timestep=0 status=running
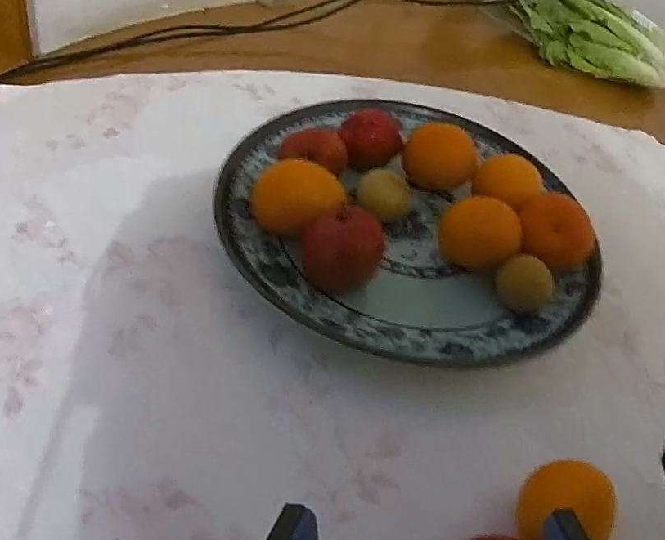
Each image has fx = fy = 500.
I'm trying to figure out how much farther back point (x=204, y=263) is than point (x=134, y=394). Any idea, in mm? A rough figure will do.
43 mm.
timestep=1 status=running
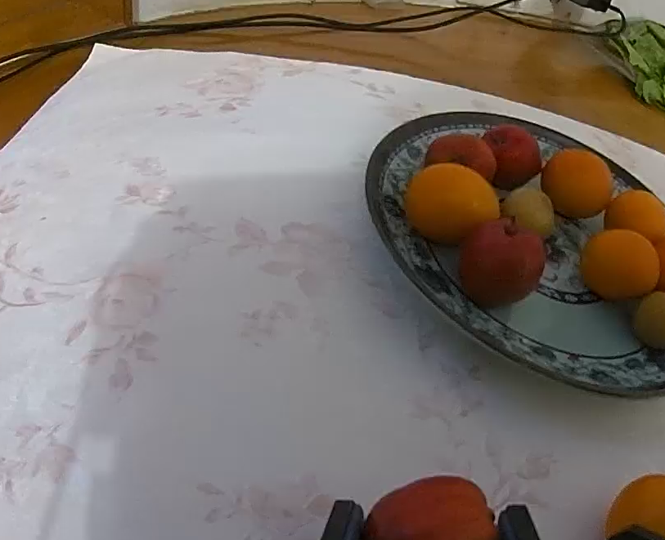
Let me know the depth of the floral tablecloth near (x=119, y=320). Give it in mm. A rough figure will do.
164 mm.
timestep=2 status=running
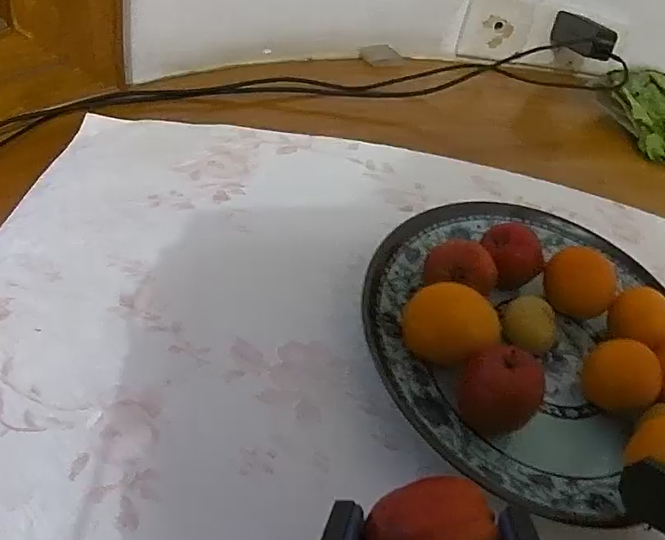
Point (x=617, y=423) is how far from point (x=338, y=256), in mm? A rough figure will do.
149 mm.
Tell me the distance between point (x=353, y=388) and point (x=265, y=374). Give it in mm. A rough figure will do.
34 mm.
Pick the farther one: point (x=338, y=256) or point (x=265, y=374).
Point (x=338, y=256).
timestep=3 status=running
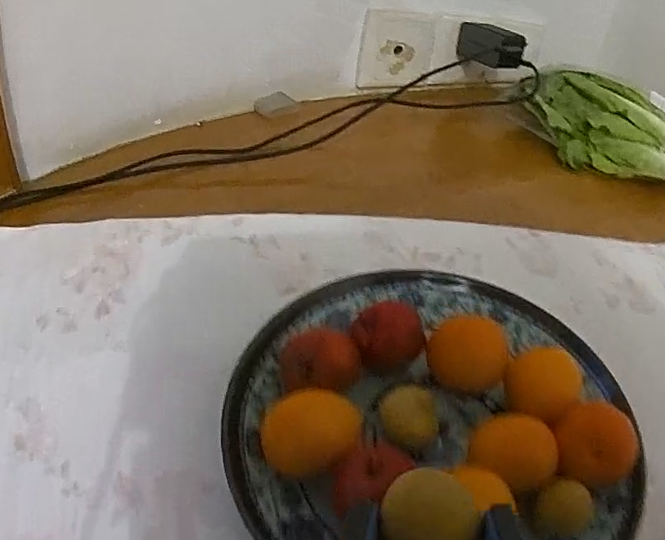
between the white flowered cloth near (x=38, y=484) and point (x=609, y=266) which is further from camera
Point (x=609, y=266).
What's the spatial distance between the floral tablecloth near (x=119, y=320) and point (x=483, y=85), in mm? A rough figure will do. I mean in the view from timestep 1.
309 mm.
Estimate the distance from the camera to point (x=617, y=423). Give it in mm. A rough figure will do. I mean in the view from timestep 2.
179 mm.
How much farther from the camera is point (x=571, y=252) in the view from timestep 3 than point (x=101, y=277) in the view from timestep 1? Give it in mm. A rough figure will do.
139 mm.
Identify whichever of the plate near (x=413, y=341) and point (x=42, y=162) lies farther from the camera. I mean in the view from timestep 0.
Point (x=42, y=162).
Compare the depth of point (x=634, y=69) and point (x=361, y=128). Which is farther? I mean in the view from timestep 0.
Point (x=634, y=69).
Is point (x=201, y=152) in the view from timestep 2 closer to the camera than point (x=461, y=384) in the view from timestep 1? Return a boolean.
False
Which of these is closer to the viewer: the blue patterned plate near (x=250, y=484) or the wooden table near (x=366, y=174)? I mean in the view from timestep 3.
The blue patterned plate.
